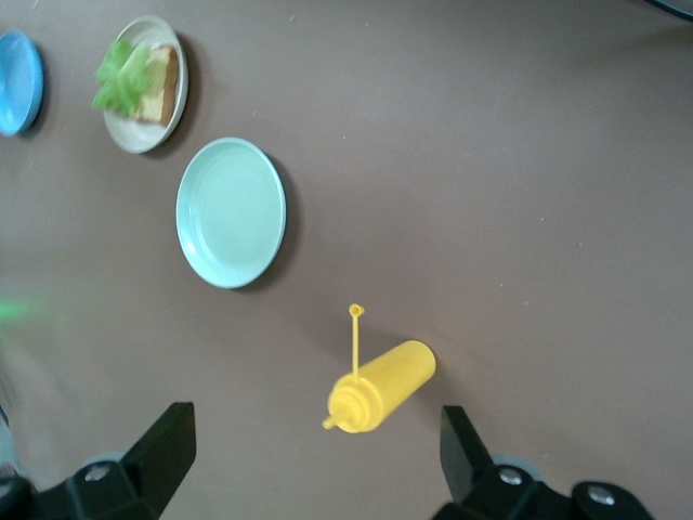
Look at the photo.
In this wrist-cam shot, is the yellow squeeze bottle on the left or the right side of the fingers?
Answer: Right.
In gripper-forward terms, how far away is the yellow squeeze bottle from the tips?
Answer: 6.6 inches.
